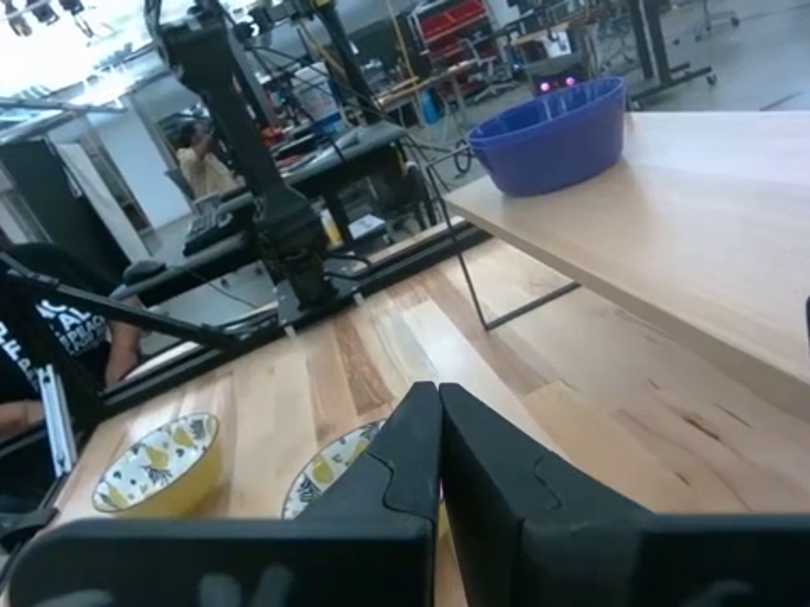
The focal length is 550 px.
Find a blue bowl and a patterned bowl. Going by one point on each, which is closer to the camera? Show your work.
Blue bowl: pixel (547, 144), depth ≈ 36.7 cm
Patterned bowl: pixel (172, 488), depth ≈ 44.1 cm
Depths: 36.7 < 44.1
Closer to the camera: blue bowl
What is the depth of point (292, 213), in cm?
71.7
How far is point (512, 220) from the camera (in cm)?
37.4
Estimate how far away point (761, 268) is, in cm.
21.0
